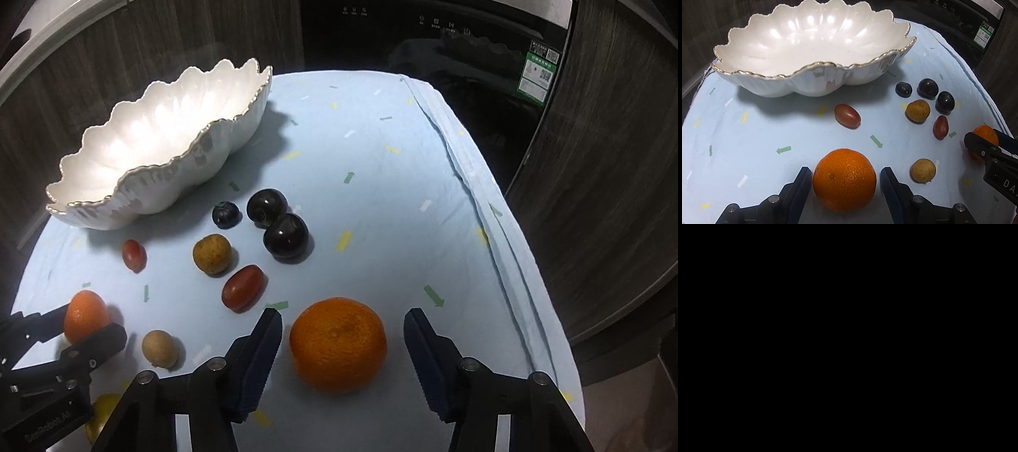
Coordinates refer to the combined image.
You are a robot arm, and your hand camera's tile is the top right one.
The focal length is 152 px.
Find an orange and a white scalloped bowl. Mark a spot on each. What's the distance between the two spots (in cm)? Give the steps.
Orange: at (844, 180), depth ≈ 9.2 cm
White scalloped bowl: at (808, 45), depth ≈ 22.7 cm
Offset in the image plane ≈ 19.1 cm
Depth offset = 22.7 - 9.2 = 13.5 cm
Straight-line distance = √(offset in the image plane² + depth offset²) = √(19.1² + 13.5²) = 23.4 cm
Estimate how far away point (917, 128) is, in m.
0.156
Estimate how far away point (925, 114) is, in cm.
14.8
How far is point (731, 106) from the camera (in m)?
0.159
